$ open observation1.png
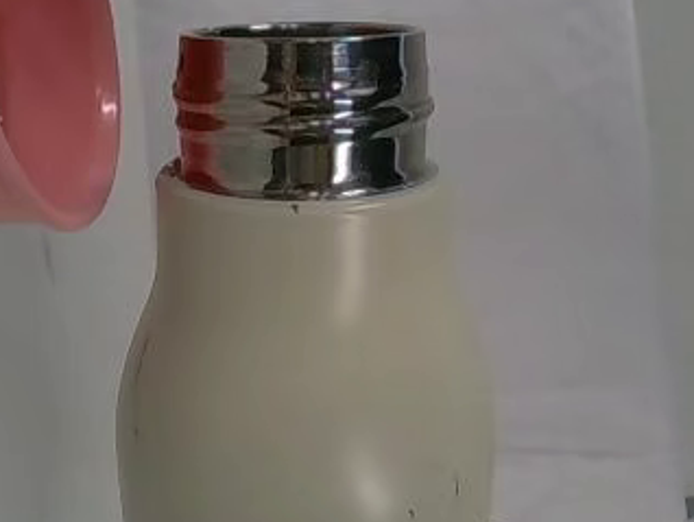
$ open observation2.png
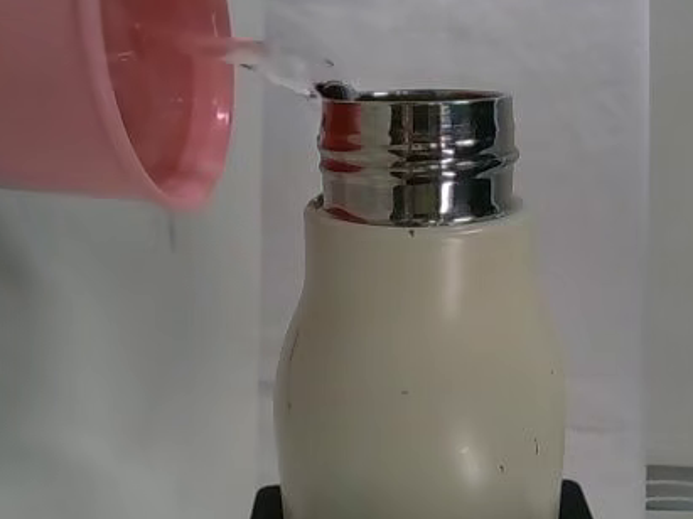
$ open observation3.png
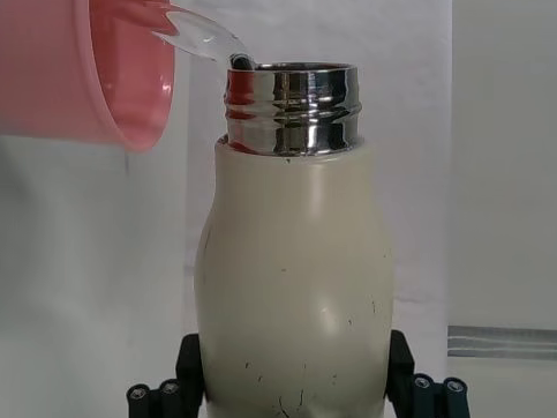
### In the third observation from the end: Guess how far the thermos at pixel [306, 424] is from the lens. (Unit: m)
0.130

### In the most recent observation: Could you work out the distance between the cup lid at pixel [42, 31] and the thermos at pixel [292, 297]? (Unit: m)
0.093

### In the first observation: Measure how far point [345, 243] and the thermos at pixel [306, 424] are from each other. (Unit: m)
0.028

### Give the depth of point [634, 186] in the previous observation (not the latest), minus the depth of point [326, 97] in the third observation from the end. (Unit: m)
0.403

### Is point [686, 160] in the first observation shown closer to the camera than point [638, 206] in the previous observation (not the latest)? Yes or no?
no

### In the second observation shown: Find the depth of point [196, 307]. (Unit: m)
0.371

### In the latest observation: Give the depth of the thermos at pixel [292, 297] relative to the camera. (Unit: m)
0.132

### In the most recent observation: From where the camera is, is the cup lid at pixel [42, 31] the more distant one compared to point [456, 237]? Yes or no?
no

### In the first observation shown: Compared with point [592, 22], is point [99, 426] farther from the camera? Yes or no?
no

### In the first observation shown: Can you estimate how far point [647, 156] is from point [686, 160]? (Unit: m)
0.265

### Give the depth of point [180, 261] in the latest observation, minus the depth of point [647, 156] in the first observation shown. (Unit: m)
-0.084

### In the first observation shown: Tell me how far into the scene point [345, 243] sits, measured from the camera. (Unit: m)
0.126

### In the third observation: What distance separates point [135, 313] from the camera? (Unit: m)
0.356

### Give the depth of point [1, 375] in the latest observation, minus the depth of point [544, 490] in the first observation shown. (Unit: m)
-0.340

